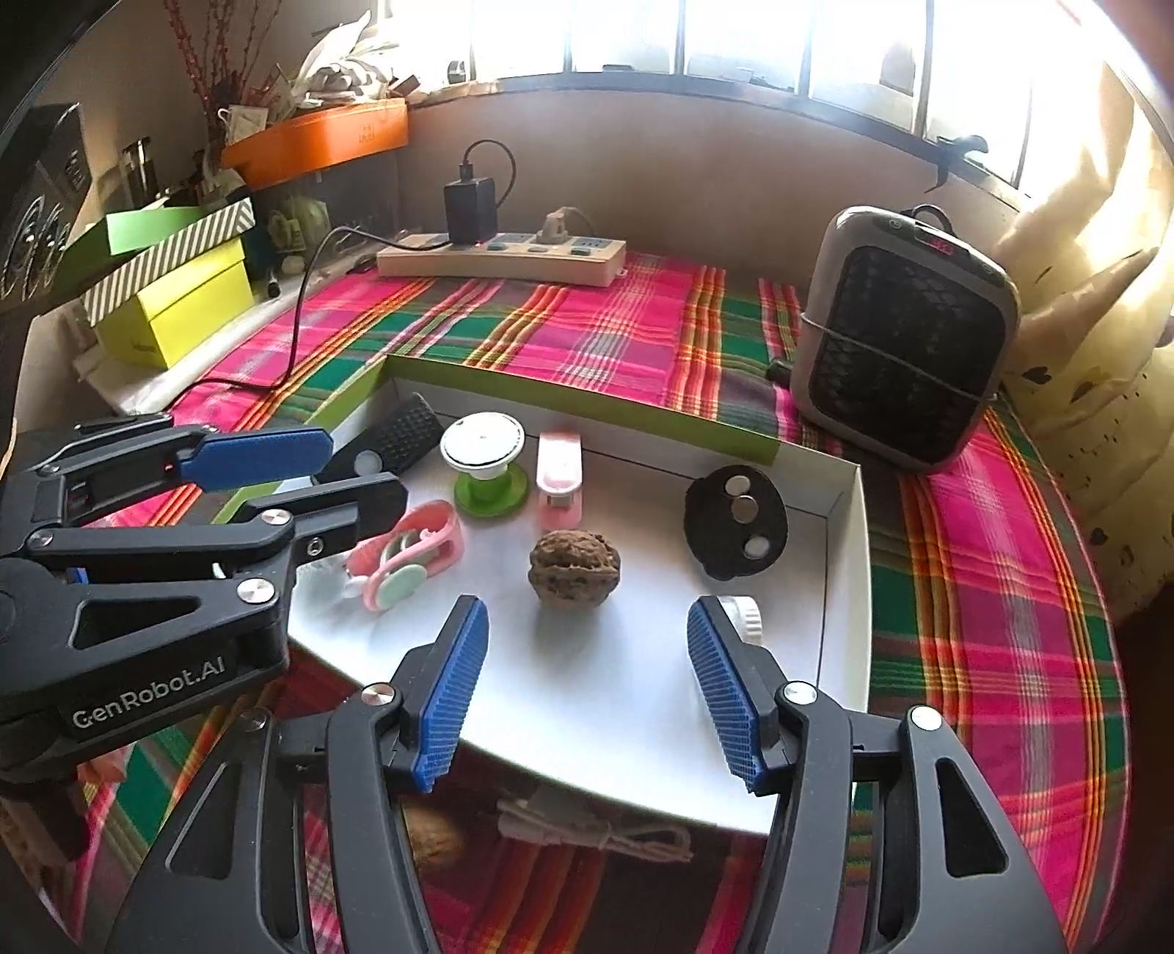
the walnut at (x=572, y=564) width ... 3.0 cm
